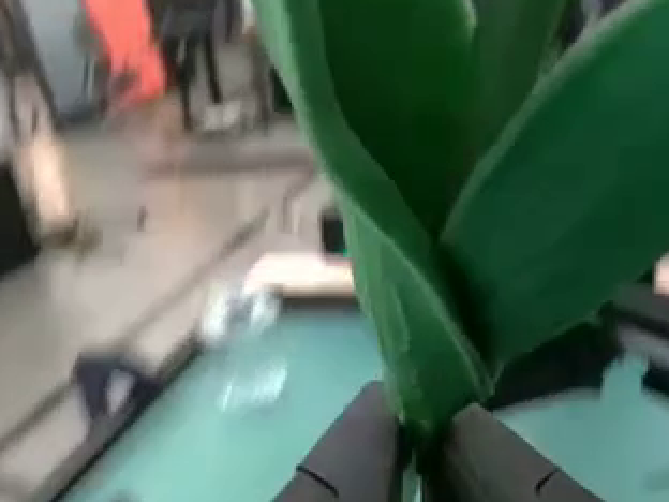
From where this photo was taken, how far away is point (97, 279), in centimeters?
approximately 343.8 centimeters
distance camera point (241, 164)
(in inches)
approximately 201.6 inches
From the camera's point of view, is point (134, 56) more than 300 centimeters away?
yep
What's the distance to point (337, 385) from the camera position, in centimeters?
approximately 61.3 centimeters
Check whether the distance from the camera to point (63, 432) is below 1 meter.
nope
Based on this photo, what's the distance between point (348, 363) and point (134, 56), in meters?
approximately 4.867 meters
